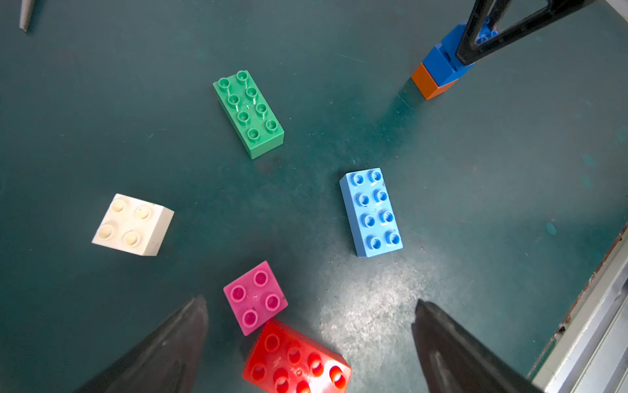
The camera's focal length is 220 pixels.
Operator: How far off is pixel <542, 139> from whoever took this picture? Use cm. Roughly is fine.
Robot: Close to 25 centimetres.
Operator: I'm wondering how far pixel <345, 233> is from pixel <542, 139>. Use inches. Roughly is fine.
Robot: Looks like 10 inches.
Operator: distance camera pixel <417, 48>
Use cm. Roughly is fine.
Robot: Approximately 25 centimetres.
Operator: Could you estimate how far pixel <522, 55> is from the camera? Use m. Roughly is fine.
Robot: Estimated at 0.28 metres.
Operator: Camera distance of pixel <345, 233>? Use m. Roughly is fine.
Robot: 0.18 metres from the camera.
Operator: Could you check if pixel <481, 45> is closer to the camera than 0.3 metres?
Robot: yes
